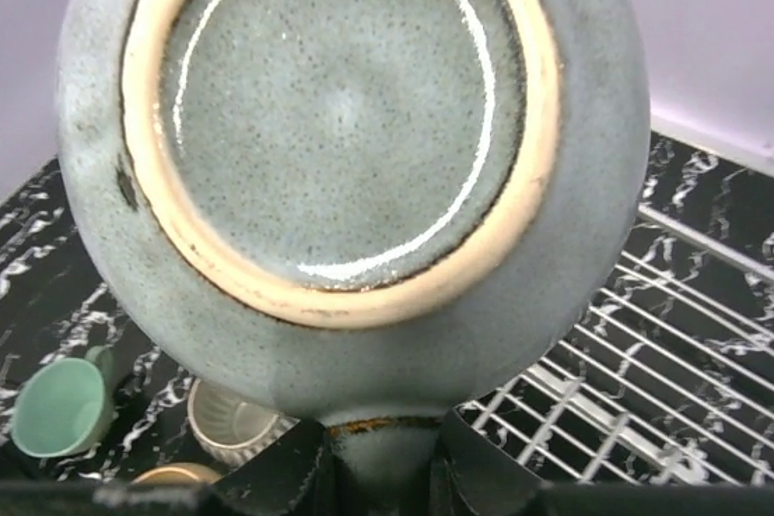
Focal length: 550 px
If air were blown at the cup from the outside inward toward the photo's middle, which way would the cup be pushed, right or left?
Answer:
right
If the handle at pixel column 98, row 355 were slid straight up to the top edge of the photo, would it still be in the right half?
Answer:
no
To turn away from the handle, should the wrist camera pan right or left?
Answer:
right
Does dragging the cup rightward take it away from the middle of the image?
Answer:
no
